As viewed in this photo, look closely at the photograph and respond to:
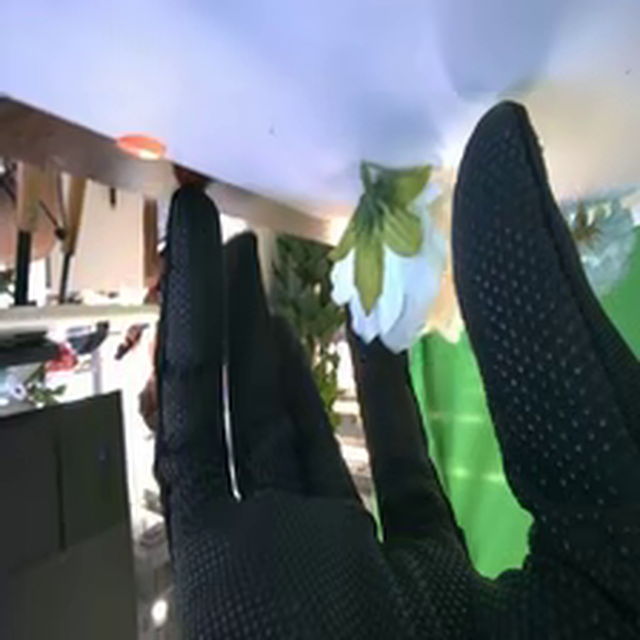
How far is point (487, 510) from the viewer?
1.123 m

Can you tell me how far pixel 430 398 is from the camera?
3.935ft

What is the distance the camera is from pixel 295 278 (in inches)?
106.03

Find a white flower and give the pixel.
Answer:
(412, 287)

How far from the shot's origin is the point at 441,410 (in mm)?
1182

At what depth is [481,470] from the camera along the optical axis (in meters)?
1.128

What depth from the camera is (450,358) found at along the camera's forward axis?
3.814 feet

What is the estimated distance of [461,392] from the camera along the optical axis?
1.150m

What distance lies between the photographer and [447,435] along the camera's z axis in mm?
1177
